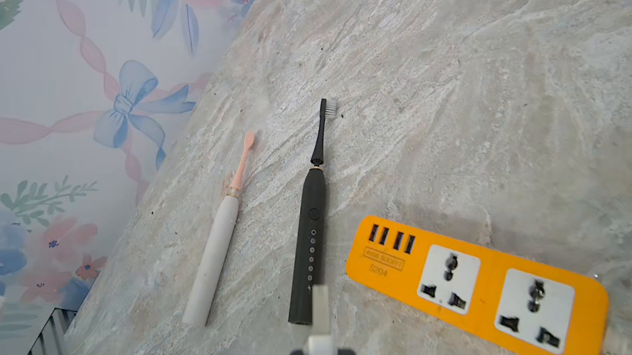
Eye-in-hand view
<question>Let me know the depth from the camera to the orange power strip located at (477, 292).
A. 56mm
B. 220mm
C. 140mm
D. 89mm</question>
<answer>B.</answer>
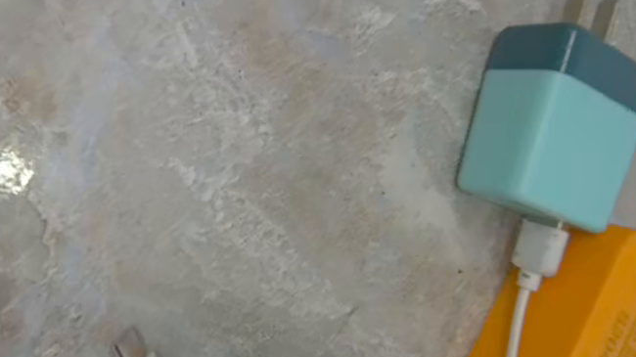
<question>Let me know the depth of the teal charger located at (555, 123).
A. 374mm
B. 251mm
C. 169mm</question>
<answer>C.</answer>
